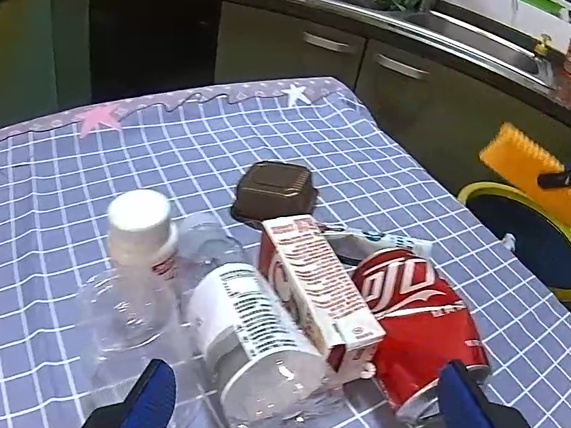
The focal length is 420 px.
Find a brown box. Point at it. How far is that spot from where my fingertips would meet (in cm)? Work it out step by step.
Where the fingertips would meet: pixel (305, 368), depth ≈ 13.1 cm
Brown box: pixel (275, 192), depth ≈ 34.4 cm
Forward = object depth - fingertip depth = 34.4 - 13.1 = 21.3 cm
Right of the fingertips ≈ -2.4 cm
Down from the fingertips ≈ -9.0 cm
Total distance = sqrt(forward^2 + right^2 + down^2) = sqrt(21.3^2 + (-2.4)^2 + (-9.0)^2) = 23.2 cm
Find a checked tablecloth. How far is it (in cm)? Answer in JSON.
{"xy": [37, 196], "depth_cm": 33.5}
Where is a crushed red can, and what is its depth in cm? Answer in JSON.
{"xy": [422, 315], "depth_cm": 24.9}
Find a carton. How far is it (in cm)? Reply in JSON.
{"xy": [323, 291], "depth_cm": 25.7}
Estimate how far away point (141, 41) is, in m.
1.084
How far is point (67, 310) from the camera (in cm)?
26.3
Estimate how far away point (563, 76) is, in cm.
88.2
